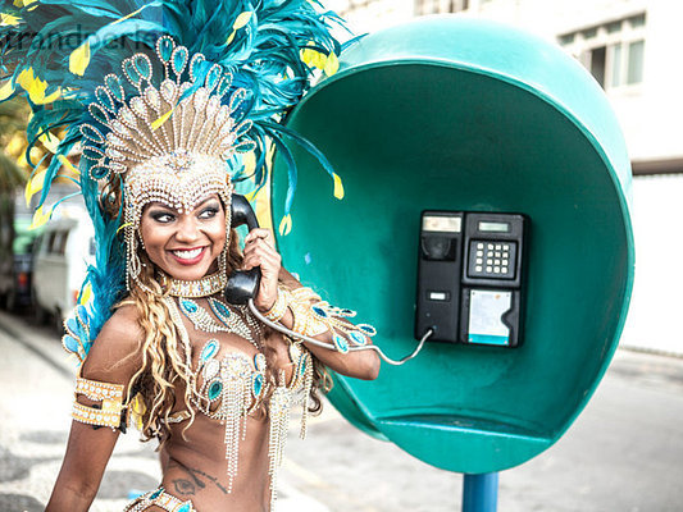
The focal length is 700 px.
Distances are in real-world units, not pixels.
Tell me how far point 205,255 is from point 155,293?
129 mm

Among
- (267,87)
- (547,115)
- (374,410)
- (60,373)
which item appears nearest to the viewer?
(267,87)

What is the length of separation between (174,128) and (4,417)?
4460 millimetres

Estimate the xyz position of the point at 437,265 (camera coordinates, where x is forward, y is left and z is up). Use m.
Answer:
(2.26, -0.31, -0.03)

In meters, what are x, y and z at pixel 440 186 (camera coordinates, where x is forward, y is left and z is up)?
(2.31, -0.33, 0.23)

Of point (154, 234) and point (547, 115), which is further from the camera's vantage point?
point (547, 115)

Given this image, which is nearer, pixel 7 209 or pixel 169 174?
pixel 169 174

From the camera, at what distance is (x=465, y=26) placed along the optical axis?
1762 millimetres

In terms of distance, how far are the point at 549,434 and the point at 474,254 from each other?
0.59 metres

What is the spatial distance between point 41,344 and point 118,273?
284 inches

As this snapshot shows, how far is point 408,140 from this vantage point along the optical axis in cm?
225

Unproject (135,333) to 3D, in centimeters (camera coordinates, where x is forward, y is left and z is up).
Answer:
(138, 41, -15)

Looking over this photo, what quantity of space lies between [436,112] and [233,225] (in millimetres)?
851

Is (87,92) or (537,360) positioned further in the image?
(537,360)

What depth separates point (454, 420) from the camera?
224 centimetres

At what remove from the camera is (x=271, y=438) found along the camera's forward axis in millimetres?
1548

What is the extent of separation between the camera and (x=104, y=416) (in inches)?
53.0

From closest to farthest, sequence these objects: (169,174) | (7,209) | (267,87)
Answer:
(169,174)
(267,87)
(7,209)

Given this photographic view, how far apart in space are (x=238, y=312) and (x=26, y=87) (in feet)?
2.07

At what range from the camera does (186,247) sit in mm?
1431

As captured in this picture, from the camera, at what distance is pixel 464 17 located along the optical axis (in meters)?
1.85

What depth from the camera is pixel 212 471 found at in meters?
1.46

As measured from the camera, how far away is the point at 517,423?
2.27 metres
